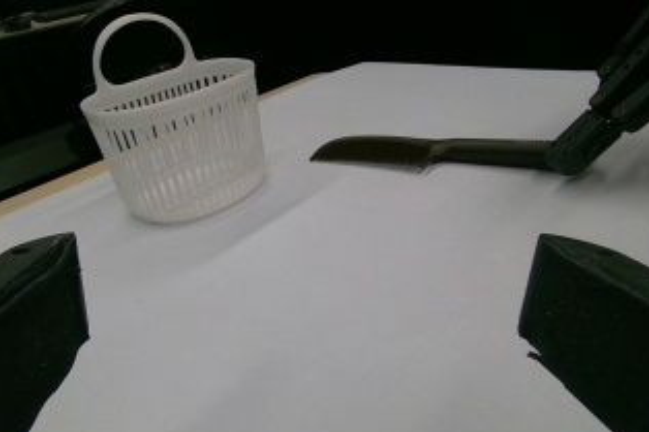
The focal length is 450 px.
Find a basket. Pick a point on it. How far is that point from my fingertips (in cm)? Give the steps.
Where the fingertips would meet: pixel (310, 256), depth ≈ 11.2 cm
Basket: pixel (178, 145), depth ≈ 31.9 cm
Forward = object depth - fingertip depth = 31.9 - 11.2 = 20.7 cm
Right of the fingertips ≈ -7.5 cm
Down from the fingertips ≈ -7.5 cm
Total distance = √(forward² + right² + down²) = √(20.7² + (-7.5)² + (-7.5)²) = 23.3 cm
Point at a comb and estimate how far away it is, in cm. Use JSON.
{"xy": [412, 153], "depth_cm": 38.3}
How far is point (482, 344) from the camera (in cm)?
21.2
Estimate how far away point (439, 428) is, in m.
0.180
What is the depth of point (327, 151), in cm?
42.5
